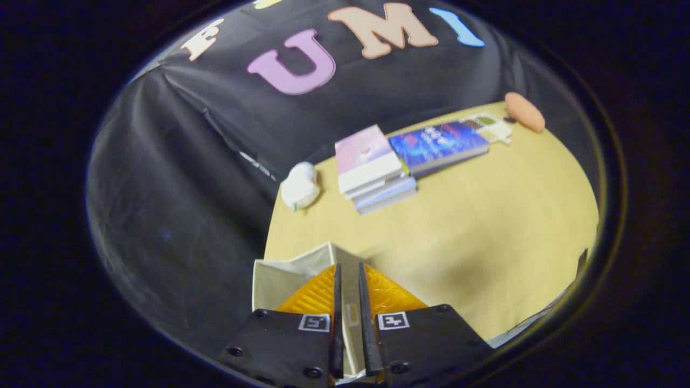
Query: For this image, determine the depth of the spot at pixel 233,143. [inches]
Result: ~27.9 inches
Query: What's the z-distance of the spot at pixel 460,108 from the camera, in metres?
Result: ~0.634 metres
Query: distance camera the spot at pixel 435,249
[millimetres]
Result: ~330 millimetres
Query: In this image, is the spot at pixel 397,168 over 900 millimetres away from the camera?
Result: no
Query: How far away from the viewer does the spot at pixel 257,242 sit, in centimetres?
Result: ~71.9 centimetres
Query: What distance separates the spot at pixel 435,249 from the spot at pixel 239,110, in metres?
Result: ~0.973 metres
